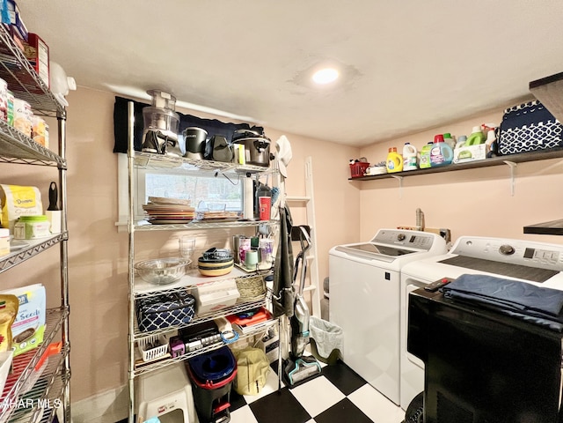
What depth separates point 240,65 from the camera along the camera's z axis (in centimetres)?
122

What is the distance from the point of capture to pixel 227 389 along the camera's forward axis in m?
1.49

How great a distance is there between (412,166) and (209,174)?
1.79m

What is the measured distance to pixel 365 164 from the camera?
2623mm

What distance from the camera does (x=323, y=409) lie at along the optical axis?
159 centimetres

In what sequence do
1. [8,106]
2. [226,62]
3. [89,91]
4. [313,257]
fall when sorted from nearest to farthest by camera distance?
[8,106] → [226,62] → [89,91] → [313,257]

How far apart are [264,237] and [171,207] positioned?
77 centimetres

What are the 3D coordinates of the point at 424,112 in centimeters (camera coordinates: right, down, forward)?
(114, -79, 182)

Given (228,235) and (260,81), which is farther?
(228,235)

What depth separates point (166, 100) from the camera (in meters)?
1.47

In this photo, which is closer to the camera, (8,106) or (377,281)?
(8,106)

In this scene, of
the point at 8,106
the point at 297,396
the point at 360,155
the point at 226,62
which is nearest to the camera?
the point at 8,106

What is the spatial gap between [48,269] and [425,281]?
2.25m

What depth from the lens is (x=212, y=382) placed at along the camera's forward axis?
1436 mm

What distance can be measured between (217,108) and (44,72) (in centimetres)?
99

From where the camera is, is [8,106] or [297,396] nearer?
[8,106]

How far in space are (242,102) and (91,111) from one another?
96cm

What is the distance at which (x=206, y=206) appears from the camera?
1.85 metres

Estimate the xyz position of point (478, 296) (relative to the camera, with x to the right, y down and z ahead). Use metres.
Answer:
(0.70, 0.30, 0.81)

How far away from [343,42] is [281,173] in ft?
2.82

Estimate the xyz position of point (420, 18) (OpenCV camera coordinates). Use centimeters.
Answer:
(56, -77, 92)

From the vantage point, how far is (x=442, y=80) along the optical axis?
1.36 meters

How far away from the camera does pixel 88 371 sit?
1.48 metres
